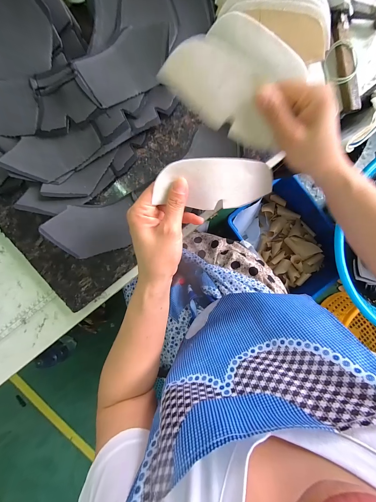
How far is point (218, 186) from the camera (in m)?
0.25
